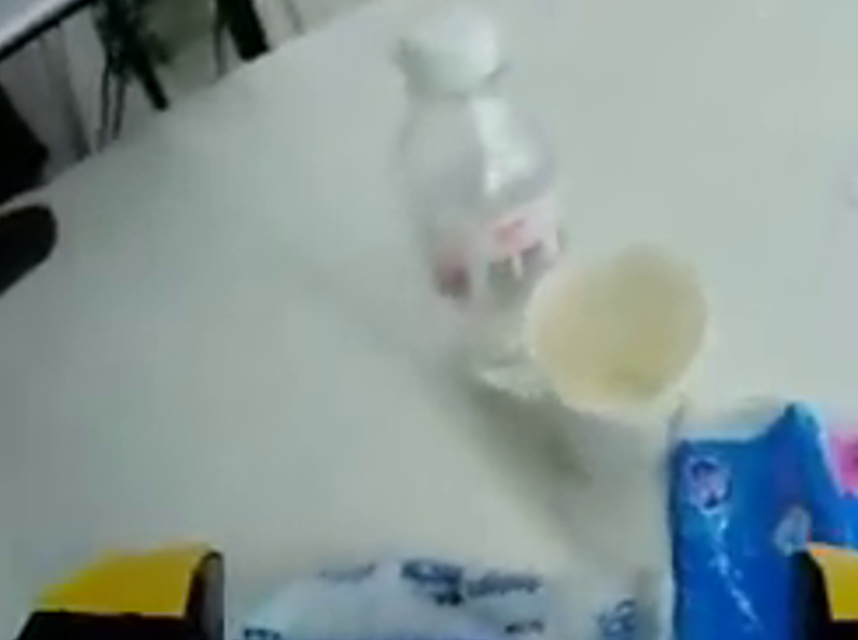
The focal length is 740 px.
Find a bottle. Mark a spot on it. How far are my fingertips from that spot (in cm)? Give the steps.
Where the fingertips would meet: at (552, 525), depth ≈ 12.8 cm
Bottle: at (474, 159), depth ≈ 25.1 cm
Forward = object depth - fingertip depth = 25.1 - 12.8 = 12.3 cm
Right of the fingertips ≈ -1.7 cm
Down from the fingertips ≈ -7.7 cm
Distance = √(forward² + right² + down²) = √(12.3² + (-1.7)² + (-7.7)²) = 14.6 cm
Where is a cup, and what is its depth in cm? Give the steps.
Pixel: (614, 326)
Edges: (534, 361), (695, 361)
Span in the image = 695 - 534 = 161 px
True span ≈ 5.5 cm
Depth = focal length × true span / span in the image = 740 × 5.5 / 161 = 25.3 cm
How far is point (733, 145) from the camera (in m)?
0.438
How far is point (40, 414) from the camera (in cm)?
36.6
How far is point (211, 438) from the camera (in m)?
0.341
